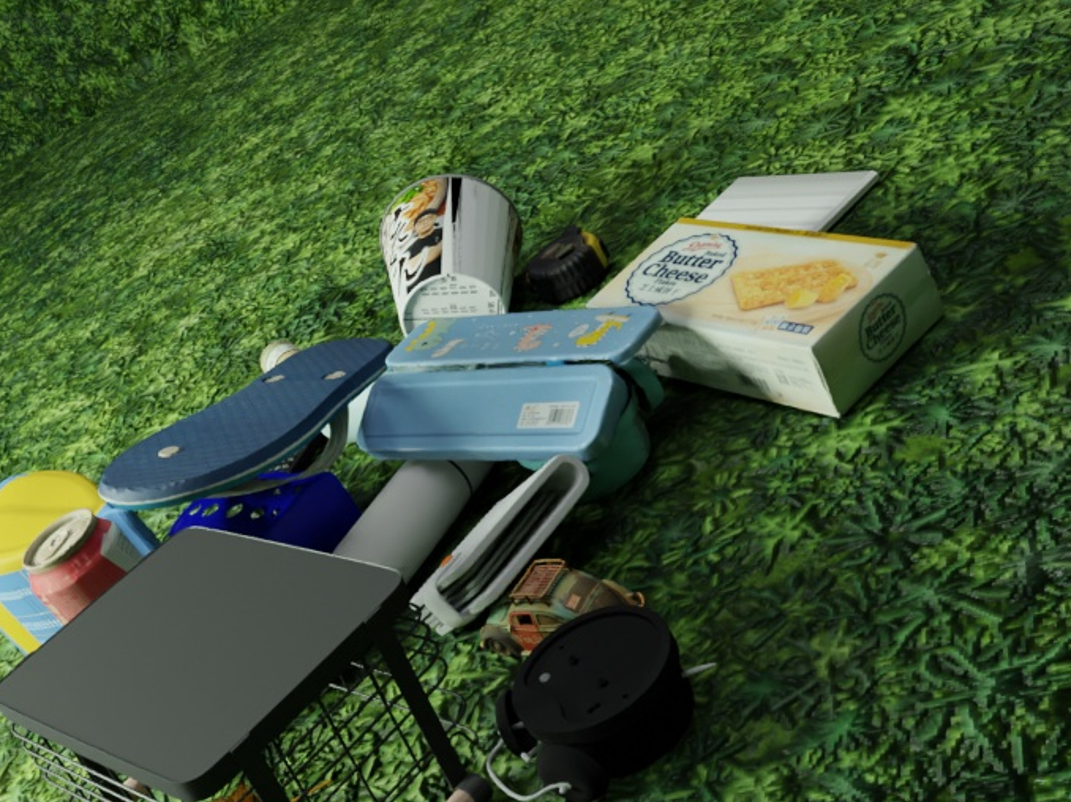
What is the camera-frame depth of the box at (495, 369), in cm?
96.1
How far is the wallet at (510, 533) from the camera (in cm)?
89.9
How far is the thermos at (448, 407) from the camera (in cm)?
110.8
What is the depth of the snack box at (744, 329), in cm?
93.6
